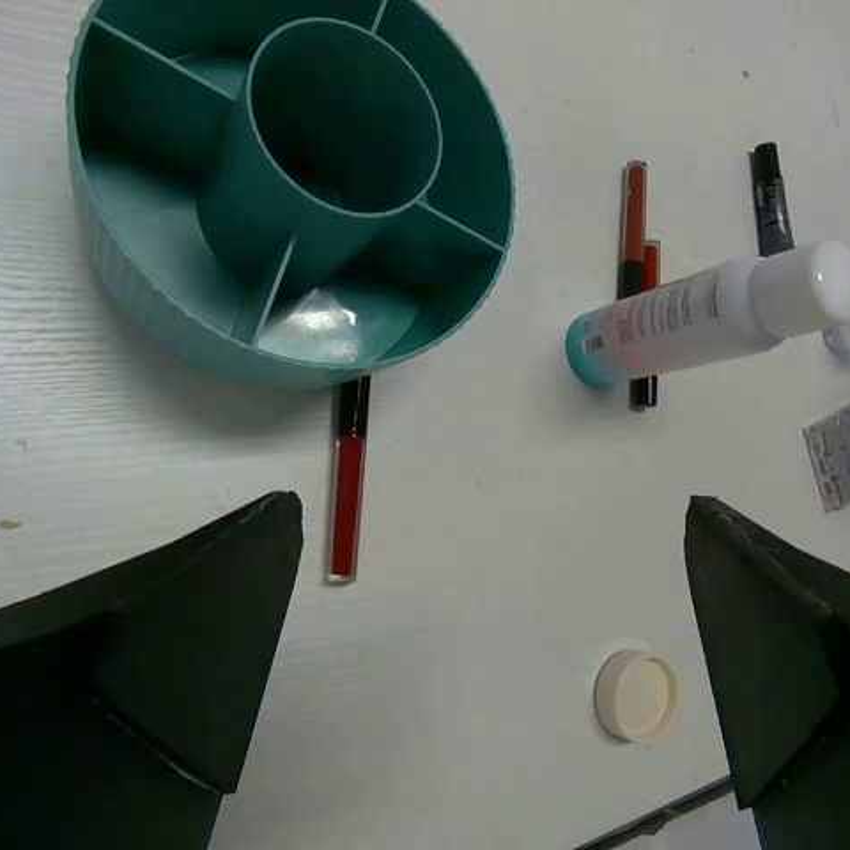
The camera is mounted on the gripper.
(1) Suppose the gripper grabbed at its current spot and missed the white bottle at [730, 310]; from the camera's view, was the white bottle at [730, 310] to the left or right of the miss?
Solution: Right.
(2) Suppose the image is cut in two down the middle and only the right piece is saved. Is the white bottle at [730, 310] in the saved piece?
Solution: Yes.
